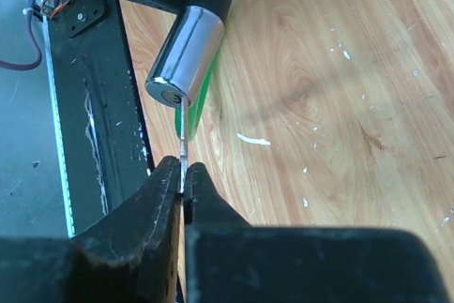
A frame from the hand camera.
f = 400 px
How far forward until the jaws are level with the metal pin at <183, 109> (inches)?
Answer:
1
